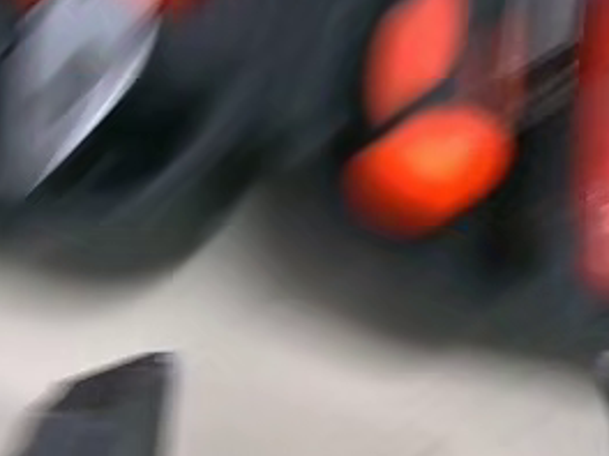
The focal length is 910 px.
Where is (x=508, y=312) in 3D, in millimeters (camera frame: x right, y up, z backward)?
(33, -14, -146)

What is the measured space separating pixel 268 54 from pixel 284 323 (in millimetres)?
49

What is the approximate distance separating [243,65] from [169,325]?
49mm

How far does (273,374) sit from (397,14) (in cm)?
7.5

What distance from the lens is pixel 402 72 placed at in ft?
0.56

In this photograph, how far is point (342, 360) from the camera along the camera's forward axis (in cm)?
15.1

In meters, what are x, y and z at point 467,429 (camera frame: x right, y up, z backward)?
(0.026, -0.033, -0.145)

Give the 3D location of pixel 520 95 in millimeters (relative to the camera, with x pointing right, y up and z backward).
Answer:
(40, 24, -172)

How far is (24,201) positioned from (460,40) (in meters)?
0.09

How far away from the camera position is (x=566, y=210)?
158 mm

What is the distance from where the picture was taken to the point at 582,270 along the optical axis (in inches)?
5.91

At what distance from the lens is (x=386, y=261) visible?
15.2cm

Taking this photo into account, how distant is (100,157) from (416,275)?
0.06 metres

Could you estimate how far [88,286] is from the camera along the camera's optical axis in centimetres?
15.9

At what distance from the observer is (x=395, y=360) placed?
15.1 cm

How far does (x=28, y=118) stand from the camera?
0.16 meters

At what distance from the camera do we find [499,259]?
5.99 inches
